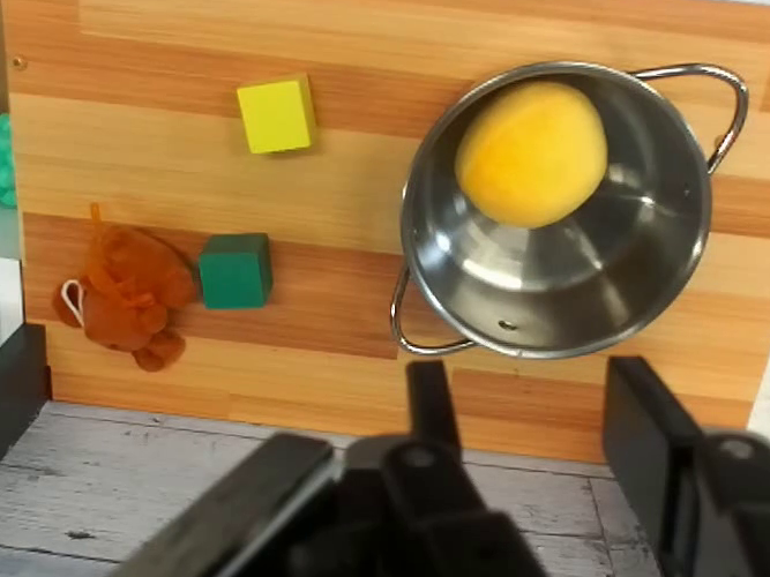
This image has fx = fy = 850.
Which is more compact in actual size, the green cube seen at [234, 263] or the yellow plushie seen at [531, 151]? the green cube
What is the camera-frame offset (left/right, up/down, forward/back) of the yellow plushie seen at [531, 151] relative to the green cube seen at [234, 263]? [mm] 135 mm right, then 42 mm up, then 58 mm back
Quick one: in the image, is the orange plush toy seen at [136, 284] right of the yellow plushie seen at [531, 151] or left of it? left
